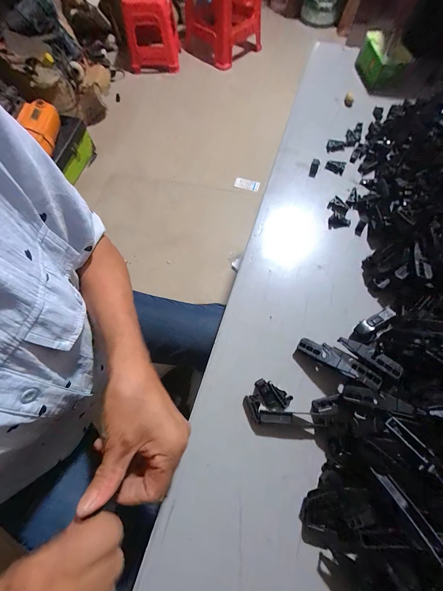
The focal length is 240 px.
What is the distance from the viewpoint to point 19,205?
0.197 meters

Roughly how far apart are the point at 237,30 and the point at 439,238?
2.183m

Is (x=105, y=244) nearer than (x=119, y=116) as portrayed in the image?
Yes

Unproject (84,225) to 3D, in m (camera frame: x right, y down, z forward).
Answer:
(-0.152, -0.077, 0.270)

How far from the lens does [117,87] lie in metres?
1.456

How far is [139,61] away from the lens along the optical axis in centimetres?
152.4

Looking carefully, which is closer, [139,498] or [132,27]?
[139,498]

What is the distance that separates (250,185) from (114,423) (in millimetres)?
1118

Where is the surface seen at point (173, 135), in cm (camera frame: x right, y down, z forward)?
(-29.6, -97.9, 149.3)

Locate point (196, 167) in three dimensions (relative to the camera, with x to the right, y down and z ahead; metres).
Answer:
(-0.148, -0.762, 1.448)

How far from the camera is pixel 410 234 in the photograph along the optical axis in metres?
0.307

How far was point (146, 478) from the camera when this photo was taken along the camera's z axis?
195 millimetres

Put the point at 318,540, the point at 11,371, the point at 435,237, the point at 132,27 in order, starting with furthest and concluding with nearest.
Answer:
the point at 132,27, the point at 435,237, the point at 318,540, the point at 11,371

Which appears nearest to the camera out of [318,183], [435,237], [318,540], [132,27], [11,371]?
[11,371]

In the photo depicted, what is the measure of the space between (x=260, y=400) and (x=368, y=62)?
0.757m

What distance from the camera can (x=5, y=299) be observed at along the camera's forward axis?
17.8 centimetres

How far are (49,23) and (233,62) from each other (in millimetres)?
999

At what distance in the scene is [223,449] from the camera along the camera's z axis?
12.65 inches

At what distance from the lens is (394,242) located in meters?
0.316

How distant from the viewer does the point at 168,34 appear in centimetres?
140.6

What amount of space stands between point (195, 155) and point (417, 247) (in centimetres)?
150.8

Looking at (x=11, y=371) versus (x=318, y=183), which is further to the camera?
(x=318, y=183)

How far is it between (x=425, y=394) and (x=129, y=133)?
1.850 m
